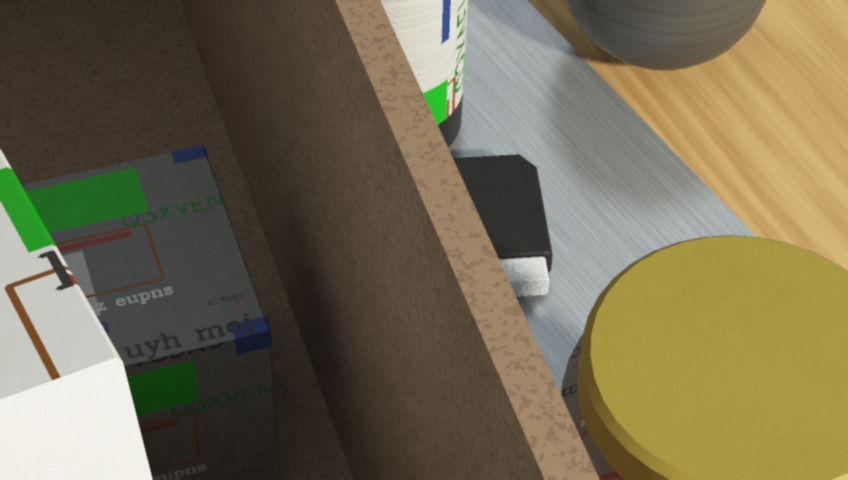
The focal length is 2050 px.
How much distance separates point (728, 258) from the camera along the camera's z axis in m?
0.480

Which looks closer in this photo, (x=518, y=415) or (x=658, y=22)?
(x=518, y=415)

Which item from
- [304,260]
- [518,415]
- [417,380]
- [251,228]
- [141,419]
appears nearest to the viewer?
[518,415]

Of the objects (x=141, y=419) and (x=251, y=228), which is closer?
(x=141, y=419)

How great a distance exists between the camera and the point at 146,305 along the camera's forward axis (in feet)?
1.638

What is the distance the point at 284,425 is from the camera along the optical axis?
0.563 metres

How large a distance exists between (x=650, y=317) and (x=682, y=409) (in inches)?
1.04

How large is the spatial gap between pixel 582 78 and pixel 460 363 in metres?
0.277

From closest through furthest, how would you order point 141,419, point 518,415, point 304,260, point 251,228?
point 518,415, point 141,419, point 304,260, point 251,228

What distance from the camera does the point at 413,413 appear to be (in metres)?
0.451

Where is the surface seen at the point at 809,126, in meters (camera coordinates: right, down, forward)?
(0.122, -0.036, 0.649)

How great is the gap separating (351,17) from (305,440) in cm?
16.8

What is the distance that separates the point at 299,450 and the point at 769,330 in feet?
0.491

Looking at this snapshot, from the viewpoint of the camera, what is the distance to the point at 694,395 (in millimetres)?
454

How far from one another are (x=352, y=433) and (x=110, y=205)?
0.284 feet

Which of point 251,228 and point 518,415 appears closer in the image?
point 518,415

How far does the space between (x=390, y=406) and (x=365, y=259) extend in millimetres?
37

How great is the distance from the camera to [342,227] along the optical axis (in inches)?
18.99

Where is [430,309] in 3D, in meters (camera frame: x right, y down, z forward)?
(0.001, 0.014, 0.410)

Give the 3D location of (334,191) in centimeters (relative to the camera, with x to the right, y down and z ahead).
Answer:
(-2.1, -1.1, 48.2)

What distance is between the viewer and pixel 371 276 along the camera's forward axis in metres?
0.462

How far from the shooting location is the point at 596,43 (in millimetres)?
644

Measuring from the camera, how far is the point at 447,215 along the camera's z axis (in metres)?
0.392
